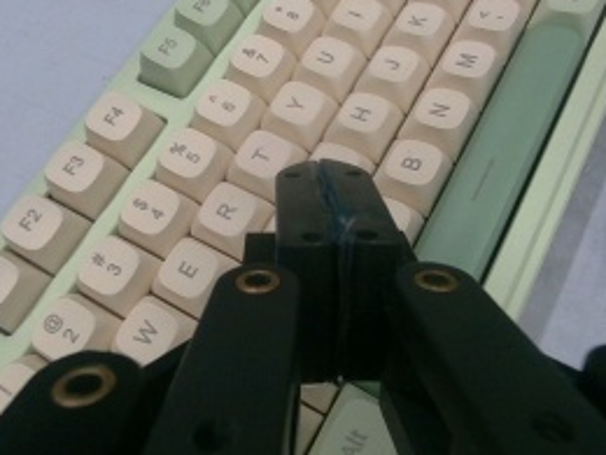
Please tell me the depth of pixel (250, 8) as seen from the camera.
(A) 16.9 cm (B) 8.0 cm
A
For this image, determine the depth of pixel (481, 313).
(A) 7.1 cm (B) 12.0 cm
A
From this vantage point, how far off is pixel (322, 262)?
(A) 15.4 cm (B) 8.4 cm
B
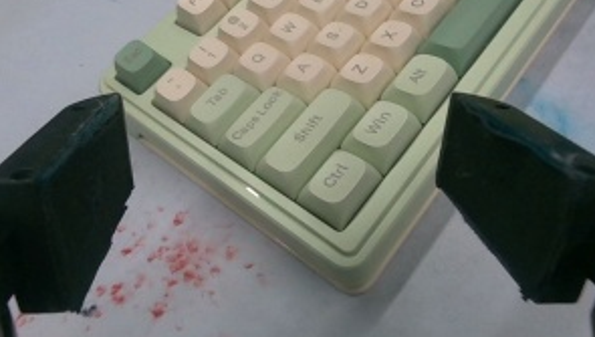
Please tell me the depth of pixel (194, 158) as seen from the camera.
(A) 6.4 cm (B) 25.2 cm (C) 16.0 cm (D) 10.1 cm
C
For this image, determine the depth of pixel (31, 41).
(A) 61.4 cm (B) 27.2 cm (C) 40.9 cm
B
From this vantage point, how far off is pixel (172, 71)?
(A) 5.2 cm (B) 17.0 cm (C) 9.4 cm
B
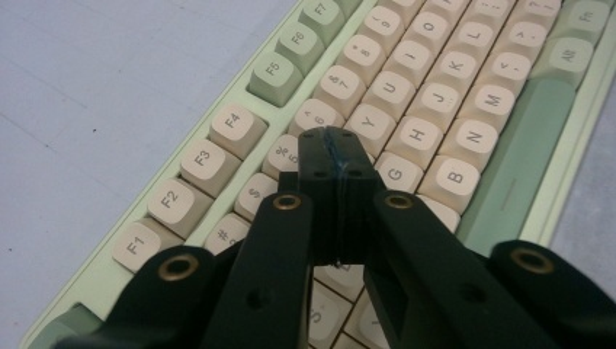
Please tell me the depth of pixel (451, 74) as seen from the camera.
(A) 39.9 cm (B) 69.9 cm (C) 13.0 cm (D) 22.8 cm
C
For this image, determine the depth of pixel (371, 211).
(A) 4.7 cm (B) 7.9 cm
B
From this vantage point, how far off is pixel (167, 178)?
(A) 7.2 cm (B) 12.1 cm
B
